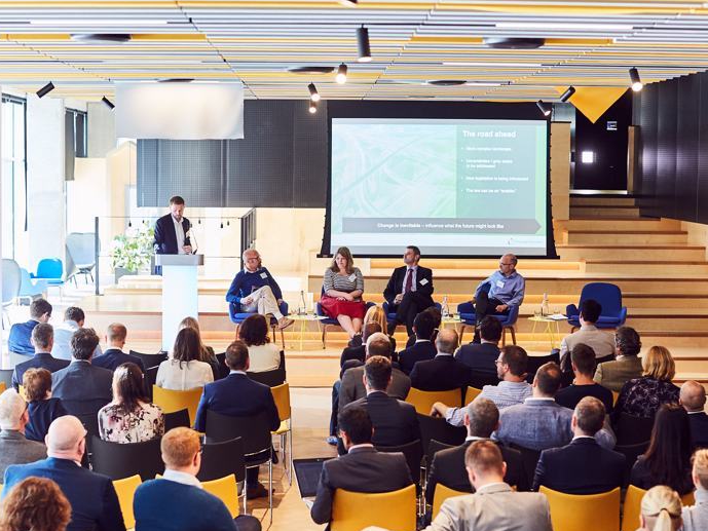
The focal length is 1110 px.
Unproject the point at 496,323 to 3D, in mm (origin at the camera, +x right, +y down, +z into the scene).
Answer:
(1077, 435, 8392)

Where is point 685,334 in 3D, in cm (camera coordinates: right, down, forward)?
(400, 83, 1351)

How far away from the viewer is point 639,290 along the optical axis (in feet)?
47.6

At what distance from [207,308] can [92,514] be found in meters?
9.86

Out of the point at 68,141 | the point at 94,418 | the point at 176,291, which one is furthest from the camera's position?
the point at 68,141

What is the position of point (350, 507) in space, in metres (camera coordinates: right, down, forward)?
(-0.01, 1.13, 5.14)

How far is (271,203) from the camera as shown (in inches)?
634

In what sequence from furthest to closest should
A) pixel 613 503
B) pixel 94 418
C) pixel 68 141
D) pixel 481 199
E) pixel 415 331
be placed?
pixel 68 141 → pixel 481 199 → pixel 415 331 → pixel 94 418 → pixel 613 503

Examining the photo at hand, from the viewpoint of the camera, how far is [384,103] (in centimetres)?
1391

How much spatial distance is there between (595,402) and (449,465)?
79 cm

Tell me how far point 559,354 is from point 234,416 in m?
3.48

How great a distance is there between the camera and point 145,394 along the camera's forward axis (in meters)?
6.18

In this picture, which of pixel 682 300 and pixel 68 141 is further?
pixel 68 141

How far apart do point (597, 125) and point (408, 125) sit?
7.29 metres

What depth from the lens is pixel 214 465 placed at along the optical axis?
5944 millimetres

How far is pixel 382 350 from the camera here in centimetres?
742

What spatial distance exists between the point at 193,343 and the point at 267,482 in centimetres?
131

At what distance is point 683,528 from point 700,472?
0.24m

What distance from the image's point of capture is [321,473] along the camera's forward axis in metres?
5.26

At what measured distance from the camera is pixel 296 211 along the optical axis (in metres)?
17.8

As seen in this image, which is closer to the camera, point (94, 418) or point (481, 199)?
point (94, 418)

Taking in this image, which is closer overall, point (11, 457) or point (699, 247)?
point (11, 457)

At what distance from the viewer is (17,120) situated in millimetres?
18818
